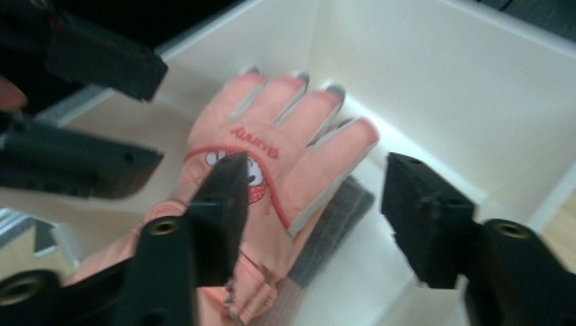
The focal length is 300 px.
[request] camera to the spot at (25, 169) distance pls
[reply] 7.7 centimeters.
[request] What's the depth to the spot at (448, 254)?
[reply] 7.4 centimeters.
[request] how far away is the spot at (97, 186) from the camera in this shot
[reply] The depth is 8.9 centimeters.
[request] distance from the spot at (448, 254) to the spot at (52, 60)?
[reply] ~15.2 centimeters
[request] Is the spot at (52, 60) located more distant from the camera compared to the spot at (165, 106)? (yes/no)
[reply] No
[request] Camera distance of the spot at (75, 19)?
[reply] About 11.3 centimeters.
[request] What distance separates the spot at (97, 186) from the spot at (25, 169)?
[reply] Just about 1.7 centimeters.
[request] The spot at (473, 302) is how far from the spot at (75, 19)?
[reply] Roughly 15.8 centimeters in a straight line.
